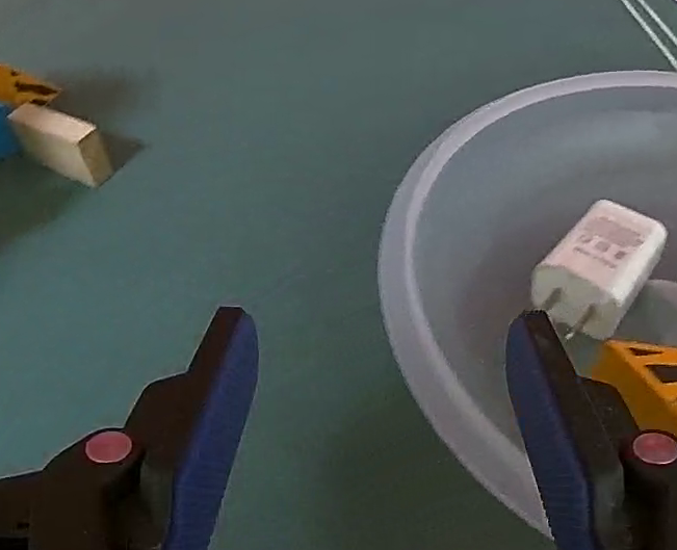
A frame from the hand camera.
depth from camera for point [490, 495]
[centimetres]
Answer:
16.5 centimetres
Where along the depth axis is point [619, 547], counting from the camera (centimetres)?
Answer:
6.9 centimetres
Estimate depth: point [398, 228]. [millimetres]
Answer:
198 millimetres
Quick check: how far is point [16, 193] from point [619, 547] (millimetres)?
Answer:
295 millimetres
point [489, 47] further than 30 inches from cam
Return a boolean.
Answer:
false
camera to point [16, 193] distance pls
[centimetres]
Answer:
28.4 centimetres
